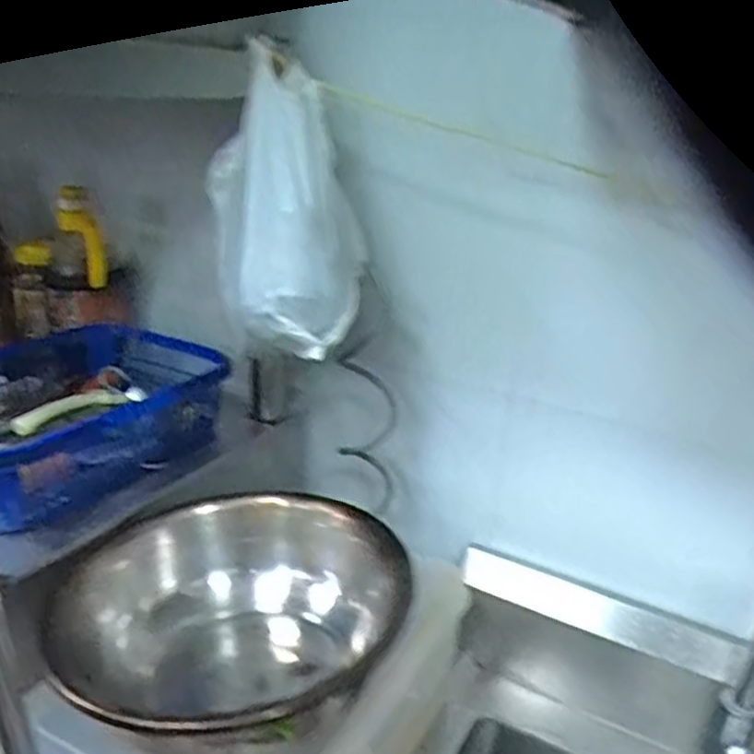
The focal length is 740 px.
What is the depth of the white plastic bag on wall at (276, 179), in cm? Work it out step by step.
Edge pixels: (262, 38), (305, 359)
Physical size ≈ 34.2 cm
Size in pixels = √((305 - 262)² + (359 - 38)²) = 324 px
Distance = focal length · physical size / size in pixels = 740 · 34.2 / 324 = 78.1 cm
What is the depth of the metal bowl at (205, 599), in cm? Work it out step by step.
Edge pixels: (48, 613), (406, 613)
Physical size ≈ 32.0 cm
Size in pixels = 406 - 48 = 358 px
Distance = focal length · physical size / size in pixels = 740 · 32.0 / 358 = 66.1 cm
